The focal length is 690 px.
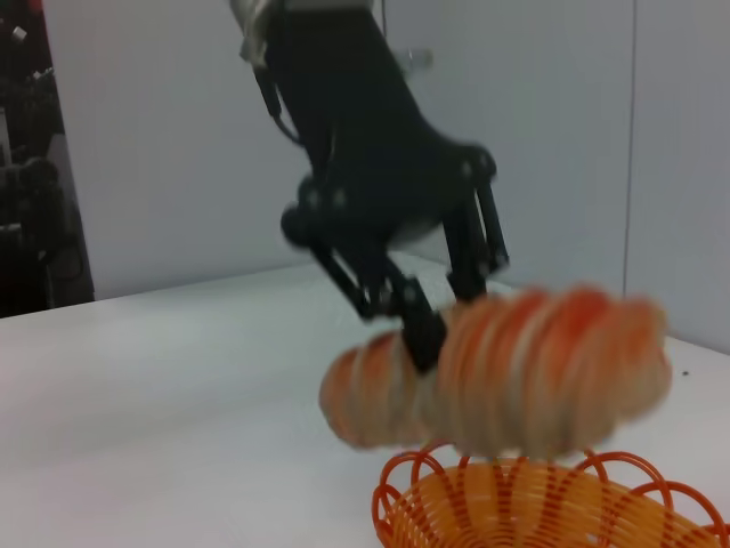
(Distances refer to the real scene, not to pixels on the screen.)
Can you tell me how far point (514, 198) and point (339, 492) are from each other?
1.466 feet

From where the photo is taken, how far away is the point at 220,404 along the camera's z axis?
1.653 feet

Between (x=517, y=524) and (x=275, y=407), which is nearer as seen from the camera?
(x=517, y=524)

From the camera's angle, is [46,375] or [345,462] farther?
[46,375]

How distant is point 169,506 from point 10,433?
0.17 metres

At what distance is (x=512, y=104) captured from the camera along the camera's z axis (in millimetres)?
720

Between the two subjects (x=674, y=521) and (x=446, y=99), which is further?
(x=446, y=99)

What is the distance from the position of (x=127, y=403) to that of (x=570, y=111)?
463 millimetres

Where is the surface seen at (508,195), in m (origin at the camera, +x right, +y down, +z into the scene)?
(0.147, -0.086, 0.751)

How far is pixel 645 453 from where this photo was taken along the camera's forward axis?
0.41m

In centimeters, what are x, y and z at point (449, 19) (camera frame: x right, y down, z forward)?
(8.8, -29.1, 79.2)

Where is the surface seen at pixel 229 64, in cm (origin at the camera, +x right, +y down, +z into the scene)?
(-17.3, -25.6, 84.3)

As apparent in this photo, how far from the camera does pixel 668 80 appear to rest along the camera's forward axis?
1.803 ft

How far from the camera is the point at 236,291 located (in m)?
0.81

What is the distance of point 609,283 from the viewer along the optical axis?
25.32 inches

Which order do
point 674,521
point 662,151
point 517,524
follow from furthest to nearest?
point 662,151 > point 517,524 > point 674,521

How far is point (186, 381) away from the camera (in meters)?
0.55

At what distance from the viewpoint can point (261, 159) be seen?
882 mm

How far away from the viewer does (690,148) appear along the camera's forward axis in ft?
1.78

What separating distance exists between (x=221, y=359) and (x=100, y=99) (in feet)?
1.23

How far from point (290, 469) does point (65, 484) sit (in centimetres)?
13.1

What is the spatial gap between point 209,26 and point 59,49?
0.17 m

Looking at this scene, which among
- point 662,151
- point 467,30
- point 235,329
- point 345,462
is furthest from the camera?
point 467,30
